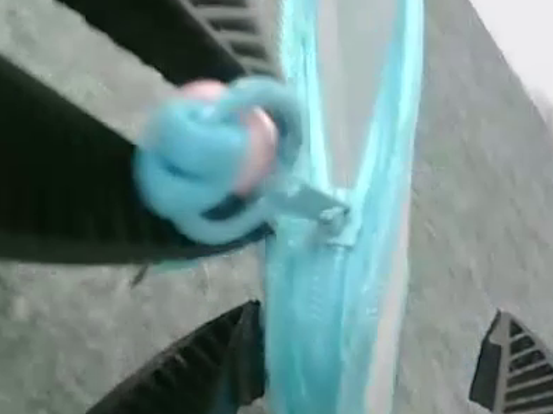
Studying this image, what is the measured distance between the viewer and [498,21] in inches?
19.59

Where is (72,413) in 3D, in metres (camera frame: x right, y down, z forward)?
(-0.074, 0.075, 0.236)

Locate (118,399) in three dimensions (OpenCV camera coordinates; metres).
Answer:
(-0.025, 0.030, 0.101)

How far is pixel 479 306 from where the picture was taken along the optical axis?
0.347m

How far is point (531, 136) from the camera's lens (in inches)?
17.25

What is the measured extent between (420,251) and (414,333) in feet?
0.158

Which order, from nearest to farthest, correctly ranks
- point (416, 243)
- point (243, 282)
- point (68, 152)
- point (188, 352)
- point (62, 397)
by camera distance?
1. point (68, 152)
2. point (188, 352)
3. point (62, 397)
4. point (243, 282)
5. point (416, 243)

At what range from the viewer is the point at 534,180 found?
419 millimetres

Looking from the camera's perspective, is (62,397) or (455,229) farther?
(455,229)

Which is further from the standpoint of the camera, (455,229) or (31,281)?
(455,229)

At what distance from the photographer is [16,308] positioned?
9.60 inches

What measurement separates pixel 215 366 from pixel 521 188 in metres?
0.347

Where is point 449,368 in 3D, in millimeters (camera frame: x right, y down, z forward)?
(89, 83, 320)

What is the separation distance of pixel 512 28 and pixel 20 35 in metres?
0.366

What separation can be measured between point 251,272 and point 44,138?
0.218 metres

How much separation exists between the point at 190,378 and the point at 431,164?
29.8cm

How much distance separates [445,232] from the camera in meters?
0.360

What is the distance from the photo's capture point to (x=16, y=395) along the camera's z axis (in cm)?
23.2

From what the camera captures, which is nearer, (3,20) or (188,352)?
(188,352)

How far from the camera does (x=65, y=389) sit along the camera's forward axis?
0.239 metres

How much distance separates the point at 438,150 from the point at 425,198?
4.0 centimetres

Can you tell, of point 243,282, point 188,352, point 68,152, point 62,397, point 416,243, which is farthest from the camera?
point 416,243

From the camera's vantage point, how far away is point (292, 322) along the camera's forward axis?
12.2 cm
